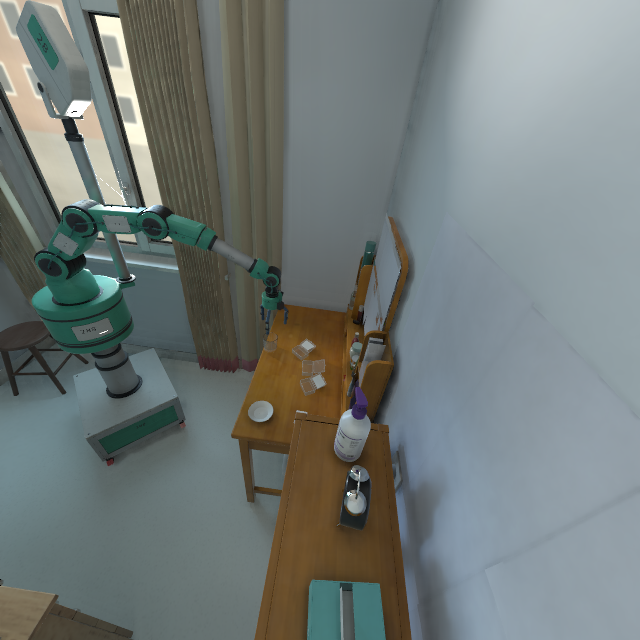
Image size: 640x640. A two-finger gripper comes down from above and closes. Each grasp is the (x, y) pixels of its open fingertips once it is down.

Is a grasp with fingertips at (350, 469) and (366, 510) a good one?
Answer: No

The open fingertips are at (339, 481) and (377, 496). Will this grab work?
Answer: Yes

